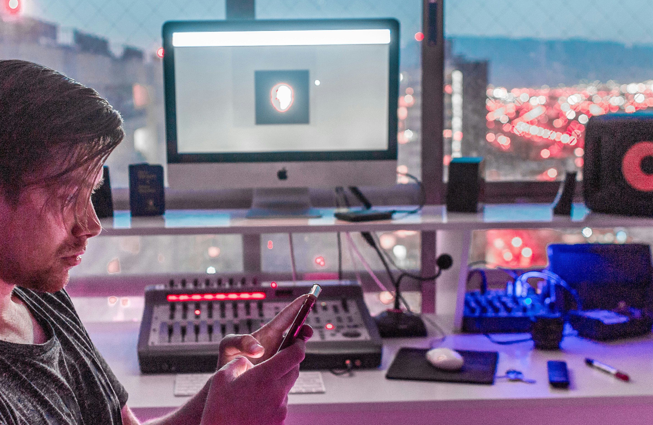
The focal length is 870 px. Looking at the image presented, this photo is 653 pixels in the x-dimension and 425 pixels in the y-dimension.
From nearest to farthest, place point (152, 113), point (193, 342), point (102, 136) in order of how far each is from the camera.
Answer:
point (102, 136), point (193, 342), point (152, 113)

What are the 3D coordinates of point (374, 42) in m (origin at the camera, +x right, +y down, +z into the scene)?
(0.11, -0.40, 2.05)

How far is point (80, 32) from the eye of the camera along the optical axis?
2354mm

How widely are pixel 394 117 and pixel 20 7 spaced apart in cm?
108

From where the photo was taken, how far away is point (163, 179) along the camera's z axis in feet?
6.88

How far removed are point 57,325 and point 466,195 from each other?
4.01 feet

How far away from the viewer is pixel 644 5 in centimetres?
246

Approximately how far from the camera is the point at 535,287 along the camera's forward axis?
2.13 metres

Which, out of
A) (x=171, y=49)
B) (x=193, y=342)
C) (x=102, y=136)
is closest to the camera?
(x=102, y=136)

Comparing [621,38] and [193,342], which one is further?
[621,38]

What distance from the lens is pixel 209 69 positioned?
2032mm

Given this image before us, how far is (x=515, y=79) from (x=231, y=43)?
0.86 metres

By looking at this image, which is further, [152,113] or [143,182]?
[152,113]

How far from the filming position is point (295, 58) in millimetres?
2043

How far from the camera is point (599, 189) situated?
6.74 ft

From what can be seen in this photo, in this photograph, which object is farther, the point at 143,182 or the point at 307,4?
the point at 307,4

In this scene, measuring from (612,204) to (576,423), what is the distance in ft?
1.79

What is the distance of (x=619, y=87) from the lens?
8.17ft

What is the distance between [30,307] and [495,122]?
1688 millimetres

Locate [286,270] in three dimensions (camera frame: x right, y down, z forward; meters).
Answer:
(-0.12, 0.17, 2.49)

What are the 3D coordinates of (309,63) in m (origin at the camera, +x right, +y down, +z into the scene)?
(-0.04, -0.35, 2.05)

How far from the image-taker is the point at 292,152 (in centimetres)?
206

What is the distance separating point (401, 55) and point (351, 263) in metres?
0.58
